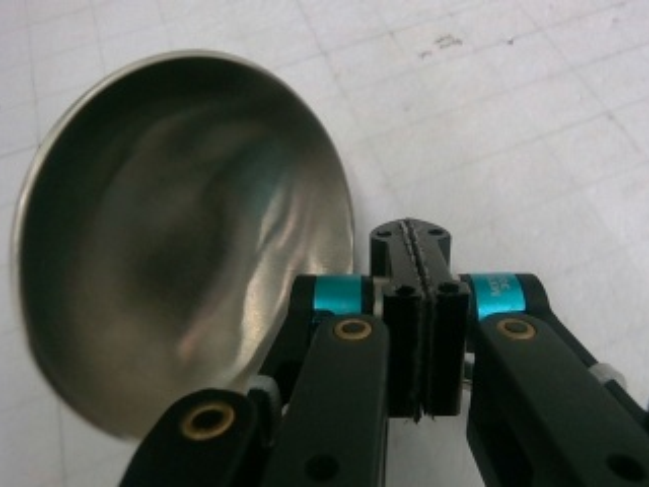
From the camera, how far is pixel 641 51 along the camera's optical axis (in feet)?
0.434

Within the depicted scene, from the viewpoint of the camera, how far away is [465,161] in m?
0.123

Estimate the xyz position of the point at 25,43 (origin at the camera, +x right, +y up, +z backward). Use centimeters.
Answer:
(-10.6, 7.1, -16.6)

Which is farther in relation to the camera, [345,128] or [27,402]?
[345,128]

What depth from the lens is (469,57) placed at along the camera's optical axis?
0.456 ft

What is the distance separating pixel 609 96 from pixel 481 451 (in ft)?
0.378

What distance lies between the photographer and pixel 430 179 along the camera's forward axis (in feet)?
0.399

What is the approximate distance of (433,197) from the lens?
11.9 cm

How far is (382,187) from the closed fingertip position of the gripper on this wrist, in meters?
0.025

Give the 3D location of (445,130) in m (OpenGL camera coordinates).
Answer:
(0.036, 0.033, -0.128)

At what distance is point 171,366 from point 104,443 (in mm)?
29

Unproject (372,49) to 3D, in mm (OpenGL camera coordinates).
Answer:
(16, 64, -145)

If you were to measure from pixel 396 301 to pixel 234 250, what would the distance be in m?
0.045

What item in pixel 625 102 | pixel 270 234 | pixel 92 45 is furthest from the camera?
pixel 92 45

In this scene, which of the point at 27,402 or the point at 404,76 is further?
the point at 404,76

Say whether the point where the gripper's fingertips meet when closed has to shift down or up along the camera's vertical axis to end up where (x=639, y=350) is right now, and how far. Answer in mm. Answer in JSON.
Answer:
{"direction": "down", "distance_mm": 18}

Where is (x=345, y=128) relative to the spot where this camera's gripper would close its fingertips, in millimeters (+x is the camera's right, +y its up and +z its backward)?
(-12, 41, -21)

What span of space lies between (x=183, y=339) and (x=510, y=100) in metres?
0.113

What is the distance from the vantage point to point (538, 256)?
0.108 metres

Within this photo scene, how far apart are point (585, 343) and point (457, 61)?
94mm

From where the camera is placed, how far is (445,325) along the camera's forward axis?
0.070 meters

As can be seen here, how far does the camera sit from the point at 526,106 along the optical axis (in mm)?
128

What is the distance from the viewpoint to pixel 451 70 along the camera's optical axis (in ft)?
0.452

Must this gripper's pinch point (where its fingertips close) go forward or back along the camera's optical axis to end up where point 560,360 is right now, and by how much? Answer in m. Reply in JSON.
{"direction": "back", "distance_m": 0.056}

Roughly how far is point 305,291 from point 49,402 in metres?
0.073

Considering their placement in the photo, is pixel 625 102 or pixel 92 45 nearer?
pixel 625 102

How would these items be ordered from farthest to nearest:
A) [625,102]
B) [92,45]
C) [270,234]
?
[92,45] → [625,102] → [270,234]
